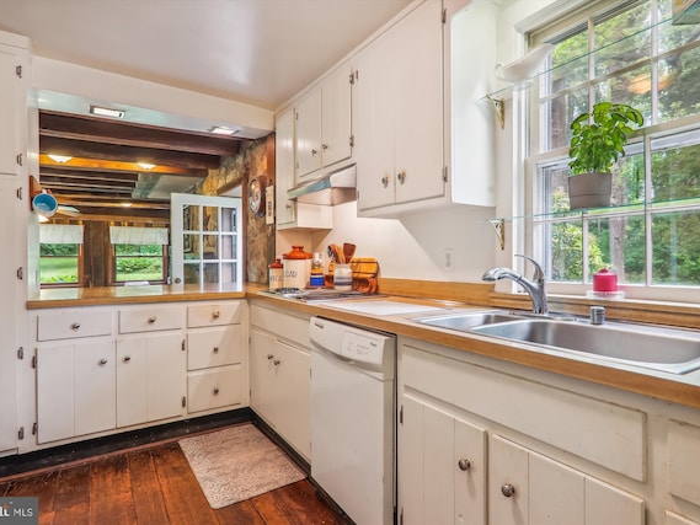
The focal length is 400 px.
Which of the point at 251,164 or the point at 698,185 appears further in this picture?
the point at 251,164

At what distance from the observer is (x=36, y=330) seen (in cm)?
211

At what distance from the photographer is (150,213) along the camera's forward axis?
868cm

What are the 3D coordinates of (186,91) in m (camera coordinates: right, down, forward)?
(-1.14, -1.19, 2.75)

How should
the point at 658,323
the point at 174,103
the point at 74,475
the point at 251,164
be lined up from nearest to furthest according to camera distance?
the point at 658,323, the point at 74,475, the point at 174,103, the point at 251,164

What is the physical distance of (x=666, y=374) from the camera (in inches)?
28.3

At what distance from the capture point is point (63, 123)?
3090mm

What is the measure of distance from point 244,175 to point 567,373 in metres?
3.50

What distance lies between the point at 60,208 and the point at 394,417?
2.56 m

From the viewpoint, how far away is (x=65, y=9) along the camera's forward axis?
1.86 meters

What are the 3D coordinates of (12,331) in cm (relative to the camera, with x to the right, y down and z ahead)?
(-175, 36, 205)

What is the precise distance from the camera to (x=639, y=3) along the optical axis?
1413 millimetres

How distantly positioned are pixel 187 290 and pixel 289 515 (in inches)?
61.6

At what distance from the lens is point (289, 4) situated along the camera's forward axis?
6.03ft

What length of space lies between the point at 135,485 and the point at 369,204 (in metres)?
1.81

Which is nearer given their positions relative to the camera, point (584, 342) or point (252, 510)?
point (584, 342)

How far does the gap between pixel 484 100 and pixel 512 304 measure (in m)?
0.88

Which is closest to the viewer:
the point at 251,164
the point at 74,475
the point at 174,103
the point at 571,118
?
the point at 571,118

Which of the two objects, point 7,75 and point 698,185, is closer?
point 698,185

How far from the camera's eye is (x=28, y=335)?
209 centimetres

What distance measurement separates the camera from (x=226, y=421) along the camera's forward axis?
2624 millimetres

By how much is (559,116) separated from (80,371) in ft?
8.89

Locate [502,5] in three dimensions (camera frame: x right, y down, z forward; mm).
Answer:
(670, -1129, 1753)
